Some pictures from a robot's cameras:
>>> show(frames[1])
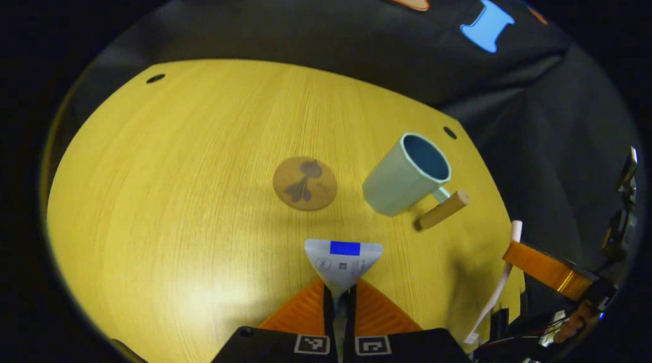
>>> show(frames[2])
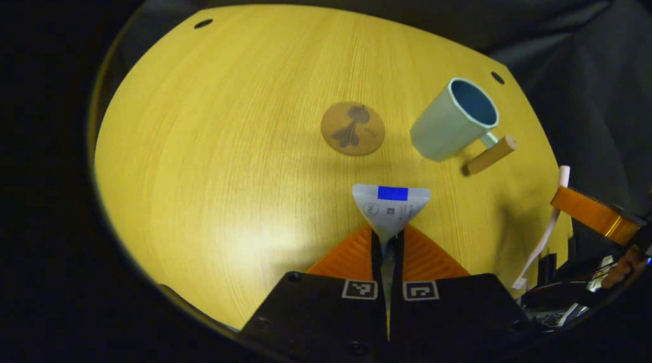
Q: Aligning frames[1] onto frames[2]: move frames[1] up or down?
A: up
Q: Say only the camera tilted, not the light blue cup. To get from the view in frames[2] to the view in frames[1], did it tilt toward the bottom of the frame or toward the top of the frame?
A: toward the top of the frame
